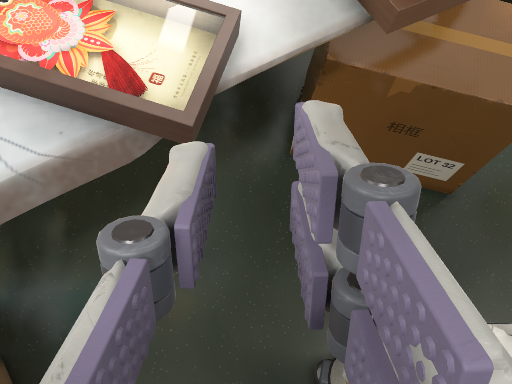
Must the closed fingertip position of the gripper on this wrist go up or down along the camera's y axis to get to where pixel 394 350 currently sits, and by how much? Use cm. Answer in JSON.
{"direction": "down", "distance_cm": 2.3}

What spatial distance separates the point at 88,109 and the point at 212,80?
141 mm

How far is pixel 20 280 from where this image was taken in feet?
3.69

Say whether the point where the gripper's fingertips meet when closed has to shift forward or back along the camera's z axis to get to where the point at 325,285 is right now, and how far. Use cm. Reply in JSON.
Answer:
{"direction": "back", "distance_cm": 2.3}

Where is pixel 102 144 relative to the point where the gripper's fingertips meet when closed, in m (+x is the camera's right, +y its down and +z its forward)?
(-0.171, -0.054, 0.383)

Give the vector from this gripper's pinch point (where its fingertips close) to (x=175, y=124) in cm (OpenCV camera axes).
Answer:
(-8.4, -7.2, 35.5)

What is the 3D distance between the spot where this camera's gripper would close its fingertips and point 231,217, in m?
1.14

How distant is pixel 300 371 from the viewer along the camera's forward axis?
43.87 inches

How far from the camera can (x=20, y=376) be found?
1.04 meters

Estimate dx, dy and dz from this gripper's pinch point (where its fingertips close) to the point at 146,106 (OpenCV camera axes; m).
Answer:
(-0.114, -0.091, 0.353)

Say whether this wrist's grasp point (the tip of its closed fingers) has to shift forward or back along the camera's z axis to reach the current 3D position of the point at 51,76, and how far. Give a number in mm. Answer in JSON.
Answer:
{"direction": "forward", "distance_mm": 354}

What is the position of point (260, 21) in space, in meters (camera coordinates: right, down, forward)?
(0.006, -0.227, 0.613)

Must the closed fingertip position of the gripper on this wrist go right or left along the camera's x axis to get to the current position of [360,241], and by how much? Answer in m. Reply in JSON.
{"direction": "right", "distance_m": 0.021}

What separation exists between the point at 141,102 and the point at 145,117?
1.6cm

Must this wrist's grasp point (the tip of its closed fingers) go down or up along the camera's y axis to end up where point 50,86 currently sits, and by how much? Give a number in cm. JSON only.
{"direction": "up", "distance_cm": 11.3}

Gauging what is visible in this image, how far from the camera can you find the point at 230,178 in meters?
1.32

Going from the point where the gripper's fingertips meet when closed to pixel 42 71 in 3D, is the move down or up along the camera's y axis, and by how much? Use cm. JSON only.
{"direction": "up", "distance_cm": 12.9}

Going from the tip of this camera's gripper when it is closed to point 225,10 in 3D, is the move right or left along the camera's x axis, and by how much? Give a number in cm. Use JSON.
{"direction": "left", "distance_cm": 3.6}

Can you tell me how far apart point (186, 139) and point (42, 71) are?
166 mm

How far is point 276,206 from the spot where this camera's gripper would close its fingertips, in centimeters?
116.8
